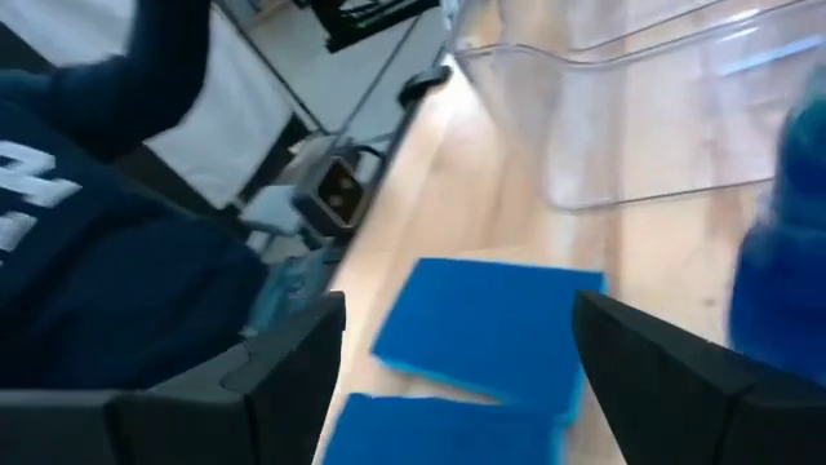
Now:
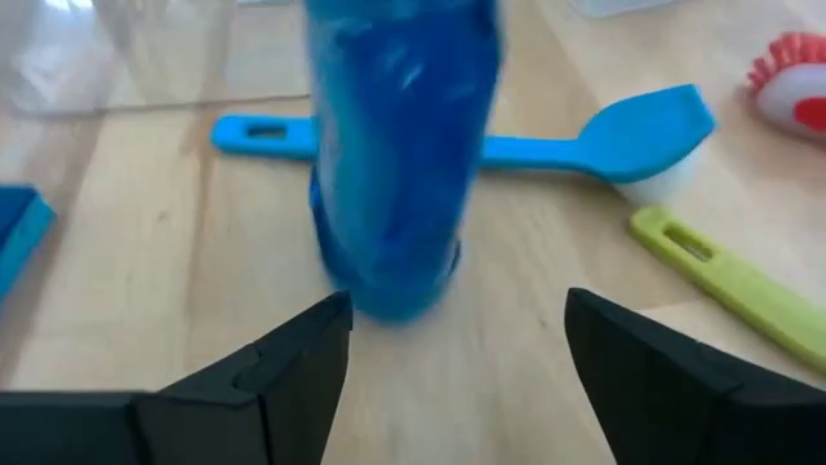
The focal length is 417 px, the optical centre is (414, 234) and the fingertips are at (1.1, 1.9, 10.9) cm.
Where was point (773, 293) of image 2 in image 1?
out of view
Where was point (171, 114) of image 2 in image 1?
[686, 198]
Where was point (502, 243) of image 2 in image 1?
out of view
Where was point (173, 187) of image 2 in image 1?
[712, 273]
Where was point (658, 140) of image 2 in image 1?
out of view
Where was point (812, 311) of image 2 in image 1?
out of view
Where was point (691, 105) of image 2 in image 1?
out of view
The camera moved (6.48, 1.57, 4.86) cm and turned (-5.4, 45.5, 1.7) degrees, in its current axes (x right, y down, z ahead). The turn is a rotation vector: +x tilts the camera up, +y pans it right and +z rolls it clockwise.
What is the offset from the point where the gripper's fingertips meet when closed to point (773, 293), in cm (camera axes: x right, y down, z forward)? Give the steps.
In image 1: out of view, so can't triangulate
Depth ≈ 15.6 cm
Right of the camera ≈ 13.7 cm
Down from the camera ≈ 2.3 cm
From the fingertips = (right, down, depth) - fingertips = (13.7, 2.3, 15.6) - (1.1, 1.9, 10.9) = (12.6, 0.4, 4.7) cm
Would the fingertips close on that exact spot? no
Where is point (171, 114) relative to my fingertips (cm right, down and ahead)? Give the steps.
In image 1: (686, 198)
Lens distortion: small
Without the rotation = (686, 198) rotated by (5.4, -45.5, -1.7) degrees = (322, 162)
Shift in x = 322 - 171 = 151 px
Pixels from centre = 322 - 414 = -92 px
Depth = (focal length × move right - pixels from centre × move ahead) / shift = (417 × 6.48 - (-92) × 4.86) / 151 = (2702.16 - (-447.12)) / 151 = 3149.28 / 151 = 20.9 cm
Right of the camera ≈ -12.4 cm
Down from the camera ≈ -6.1 cm
From the fingertips = (right, down, depth) - fingertips = (-12.4, -6.1, 20.9) - (1.1, 1.9, 10.9) = (-13.5, -8.0, 10.0) cm
Would the fingertips close on that exact spot? no
